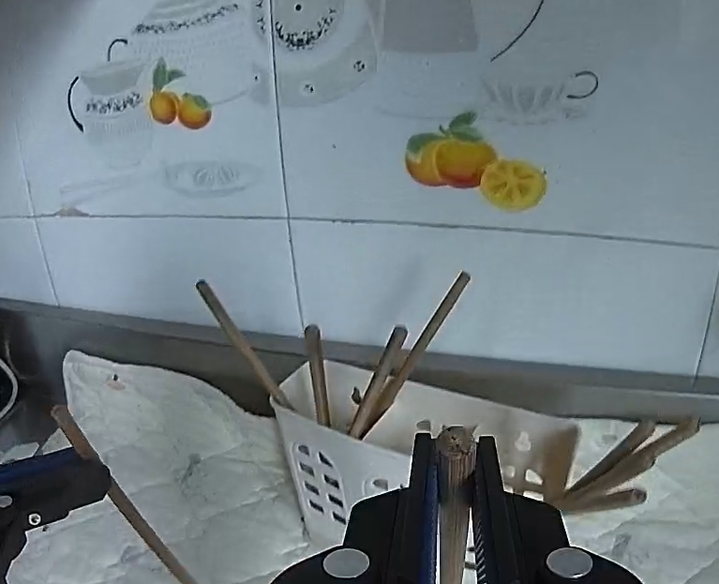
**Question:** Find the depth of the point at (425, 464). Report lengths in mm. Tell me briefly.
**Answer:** Seen from the camera, the point at (425, 464) lies at a depth of 108 mm.

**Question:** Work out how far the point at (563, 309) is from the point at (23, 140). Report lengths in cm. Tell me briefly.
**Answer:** distance from the point at (563, 309) to the point at (23, 140) is roughly 55.6 cm

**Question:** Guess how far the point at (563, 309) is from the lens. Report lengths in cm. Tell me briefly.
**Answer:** Looking through the camera, the point at (563, 309) is about 41.1 cm away.

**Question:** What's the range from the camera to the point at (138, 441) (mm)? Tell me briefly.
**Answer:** The point at (138, 441) is at a depth of 555 mm.

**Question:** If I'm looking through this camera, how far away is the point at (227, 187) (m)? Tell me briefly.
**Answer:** The point at (227, 187) appears at a camera distance of 0.465 m.

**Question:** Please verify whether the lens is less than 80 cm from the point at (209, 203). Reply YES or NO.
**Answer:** YES

